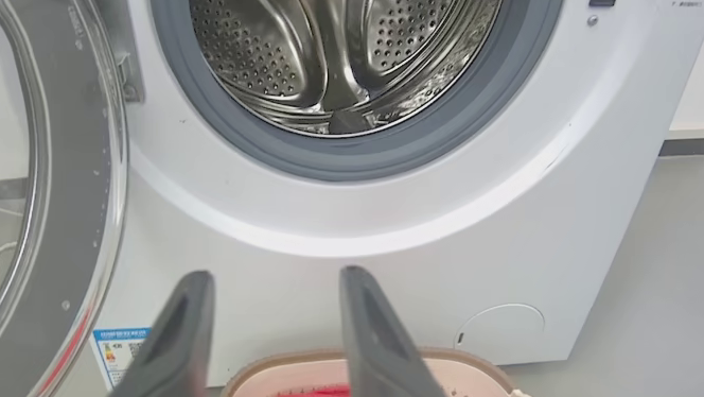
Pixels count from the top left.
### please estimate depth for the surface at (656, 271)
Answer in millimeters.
roughly 926mm

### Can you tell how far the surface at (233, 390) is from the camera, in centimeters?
roughly 48.8cm

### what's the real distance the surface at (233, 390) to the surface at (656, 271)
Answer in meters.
roughly 0.772m

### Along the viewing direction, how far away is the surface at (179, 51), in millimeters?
roughly 436mm

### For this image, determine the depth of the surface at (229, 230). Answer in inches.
roughly 20.2in

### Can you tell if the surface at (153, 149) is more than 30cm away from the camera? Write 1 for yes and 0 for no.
1

